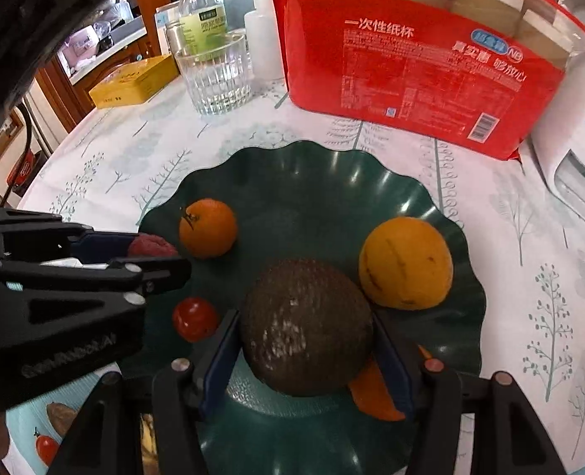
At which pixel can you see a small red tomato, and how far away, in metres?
(194,318), 0.131 metres

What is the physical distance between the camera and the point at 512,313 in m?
0.138

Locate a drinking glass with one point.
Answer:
(216,75)

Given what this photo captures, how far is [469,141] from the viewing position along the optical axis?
21.6 cm

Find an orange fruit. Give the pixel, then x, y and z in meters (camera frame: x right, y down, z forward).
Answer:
(374, 398), at (0.038, 0.076, 0.099)

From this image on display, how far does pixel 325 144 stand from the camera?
23.2cm

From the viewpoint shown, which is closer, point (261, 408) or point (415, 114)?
point (261, 408)

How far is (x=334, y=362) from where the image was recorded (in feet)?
0.282

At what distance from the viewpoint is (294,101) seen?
0.262 metres

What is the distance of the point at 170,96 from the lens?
320 mm

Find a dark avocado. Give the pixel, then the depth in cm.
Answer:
[305,328], 8.8 cm

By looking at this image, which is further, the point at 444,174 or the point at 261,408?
the point at 444,174

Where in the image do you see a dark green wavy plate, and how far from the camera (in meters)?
[330,178], 0.188 meters

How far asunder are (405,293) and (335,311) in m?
0.046

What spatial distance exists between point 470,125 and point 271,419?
0.998 ft

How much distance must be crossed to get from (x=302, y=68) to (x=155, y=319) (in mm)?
247

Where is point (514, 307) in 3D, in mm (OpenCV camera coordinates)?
(176, 54, 140)

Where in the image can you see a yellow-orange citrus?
[405,262]

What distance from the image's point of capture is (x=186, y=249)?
158 mm

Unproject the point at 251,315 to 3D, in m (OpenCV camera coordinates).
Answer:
(-0.017, 0.032, 0.100)

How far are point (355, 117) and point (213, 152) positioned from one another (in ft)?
0.499

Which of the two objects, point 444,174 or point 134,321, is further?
point 444,174

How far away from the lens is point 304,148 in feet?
0.630
